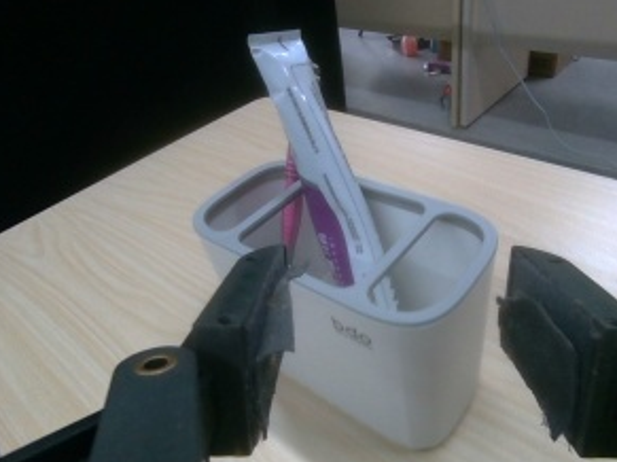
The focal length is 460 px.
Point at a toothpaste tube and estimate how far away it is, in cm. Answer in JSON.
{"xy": [336, 200], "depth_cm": 23.4}
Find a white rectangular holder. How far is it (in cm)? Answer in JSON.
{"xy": [384, 361], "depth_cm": 19.4}
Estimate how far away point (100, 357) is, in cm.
32.5
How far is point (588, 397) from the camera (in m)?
0.071
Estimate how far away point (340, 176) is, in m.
0.231
